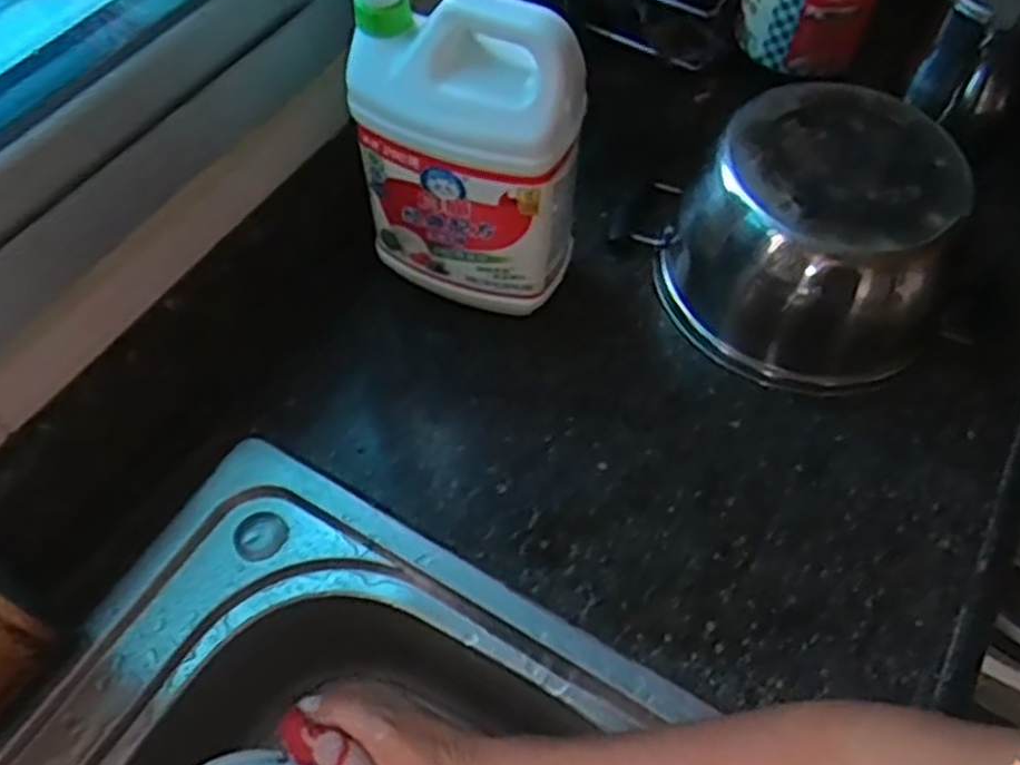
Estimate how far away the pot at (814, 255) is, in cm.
63.1
